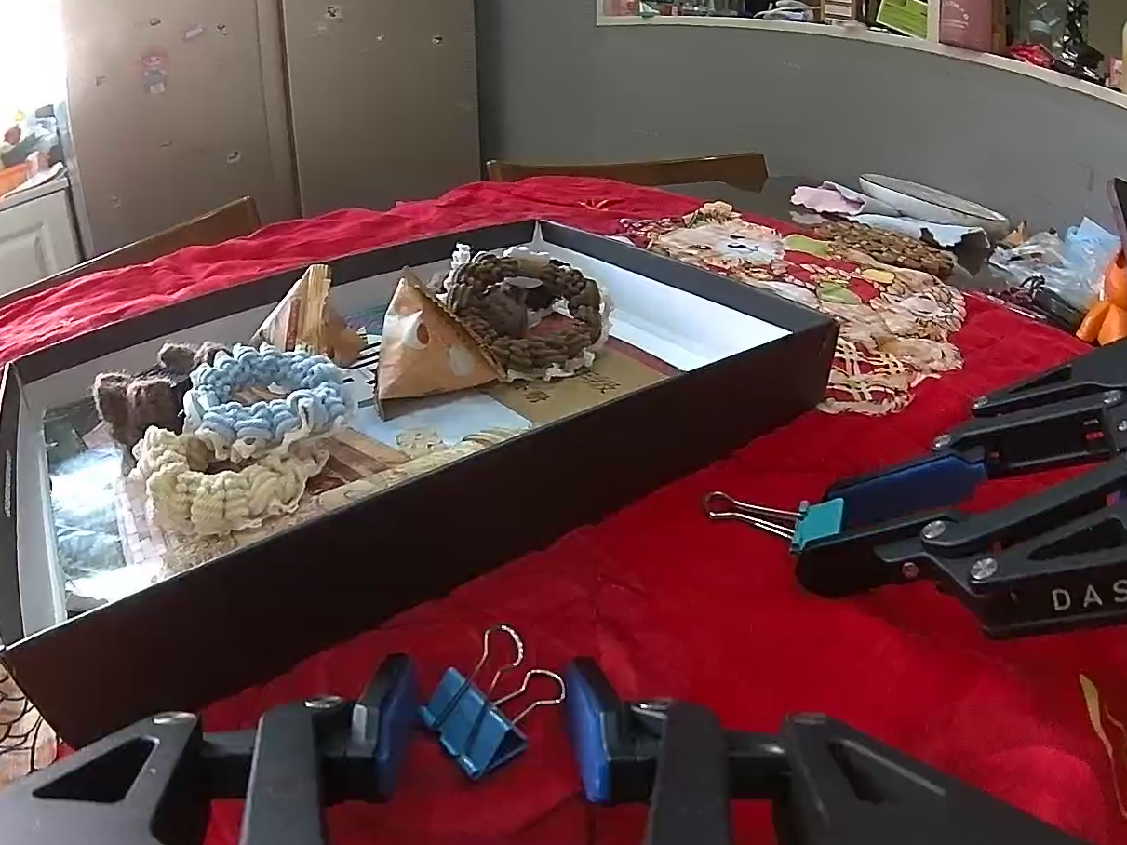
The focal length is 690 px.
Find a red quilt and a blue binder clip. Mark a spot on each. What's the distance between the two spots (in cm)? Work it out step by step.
Red quilt: at (680, 625), depth: about 18.4 cm
Blue binder clip: at (462, 713), depth: about 15.1 cm
Offset in the image plane: about 6.0 cm
Depth offset = 18.4 - 15.1 = 3.3 cm
Total distance = sqrt(offset in the image plane^2 + depth offset^2) = sqrt(6.0^2 + 3.3^2) = 6.8 cm
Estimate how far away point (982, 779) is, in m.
0.127
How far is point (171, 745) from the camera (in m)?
0.083
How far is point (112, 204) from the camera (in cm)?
109.0
